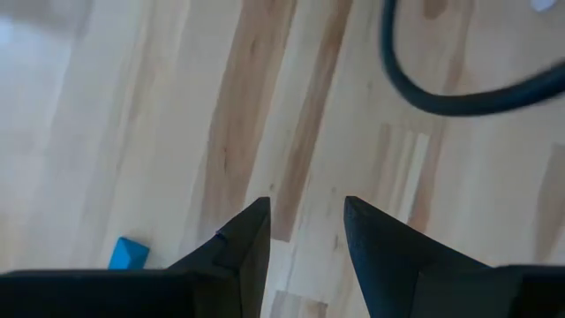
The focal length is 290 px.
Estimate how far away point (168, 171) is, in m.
0.240
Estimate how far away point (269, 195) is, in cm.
23.6
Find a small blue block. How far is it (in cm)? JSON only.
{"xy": [130, 254], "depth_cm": 22.1}
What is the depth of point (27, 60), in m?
0.246
